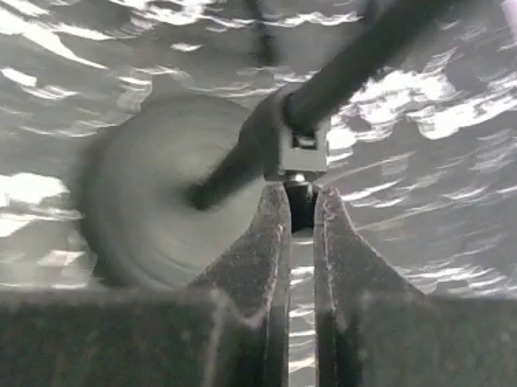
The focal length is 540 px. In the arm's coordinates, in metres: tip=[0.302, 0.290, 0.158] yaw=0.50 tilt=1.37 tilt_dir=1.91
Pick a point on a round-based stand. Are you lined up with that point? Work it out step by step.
Round-based stand: pixel (151, 239)
Going straight down, the gripper lands at: (122, 273)
Gap right in the picture ≈ 0.010 m
Gap up in the picture ≈ 0.017 m
Picture right, in the arm's axes = (cos(yaw), sin(yaw)) = (cos(0.50), sin(0.50)) = (0.878, 0.479)
Picture up, in the arm's axes = (-sin(yaw), cos(yaw)) = (-0.479, 0.878)
Move = gap right · picture right + gap up · picture up = 0.010 · (0.878, 0.479) + 0.017 · (-0.479, 0.878) = (0.001, 0.020) m
Goal = tip + move = (0.302, 0.290) + (0.001, 0.020) = (0.303, 0.310) m
Length of the move = √(0.001² + 0.020²) = 0.02002 m
Lined up (within 0.02 m)? 0.02002 ≥ 0.02, so no
